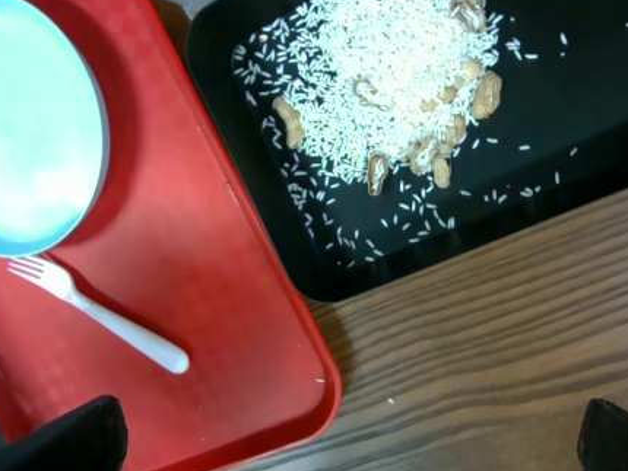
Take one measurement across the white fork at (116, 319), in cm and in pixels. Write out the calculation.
True size ≈ 16.1 cm
Opposite edges: (17, 258), (189, 365)
Size in the image = √((189 − 17)² + (365 − 258)²) = 203 px
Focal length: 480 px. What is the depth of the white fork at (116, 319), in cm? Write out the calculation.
Depth = focal length × true size ÷ size in the image = 480 × 16.1 ÷ 203 = 38.1 cm
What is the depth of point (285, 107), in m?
0.306
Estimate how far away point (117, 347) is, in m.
0.370
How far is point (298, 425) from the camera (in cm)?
34.5
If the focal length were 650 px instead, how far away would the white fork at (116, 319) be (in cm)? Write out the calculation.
Depth = focal length × true size ÷ size in the image = 650 × 16.1 ÷ 203 = 51.6 cm
